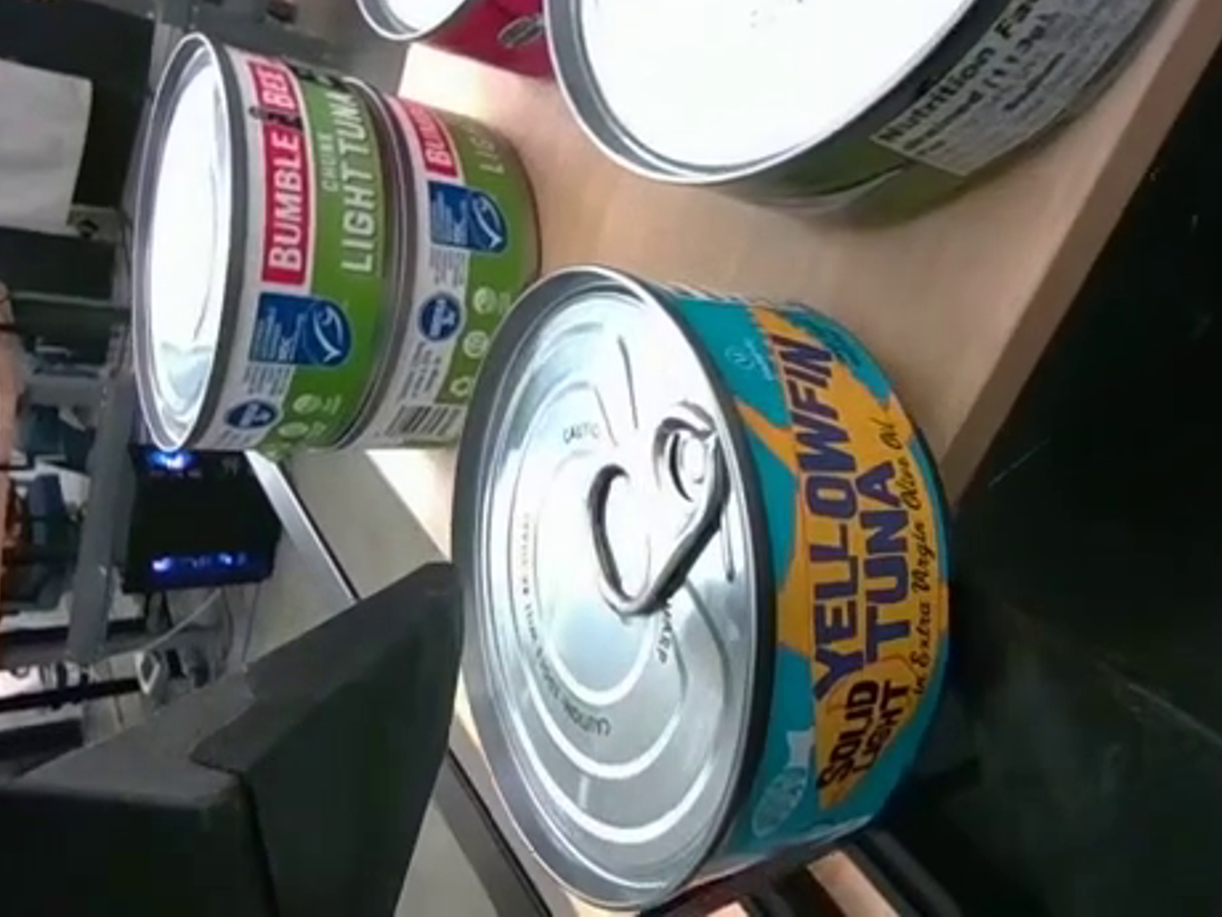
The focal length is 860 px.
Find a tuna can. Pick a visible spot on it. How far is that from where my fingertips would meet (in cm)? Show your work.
Where the fingertips would meet: pixel (706, 597), depth ≈ 11.0 cm
Tuna can: pixel (333, 256), depth ≈ 16.0 cm
Forward = object depth - fingertip depth = 16.0 - 11.0 = 5.0 cm
Right of the fingertips ≈ -6.5 cm
Down from the fingertips ≈ -5.5 cm
Straight-line distance = √(forward² + right² + down²) = √(5.0² + (-6.5)² + (-5.5)²) = 9.9 cm
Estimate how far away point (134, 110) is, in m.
4.118
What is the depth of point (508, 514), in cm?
13.3
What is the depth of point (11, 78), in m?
3.734
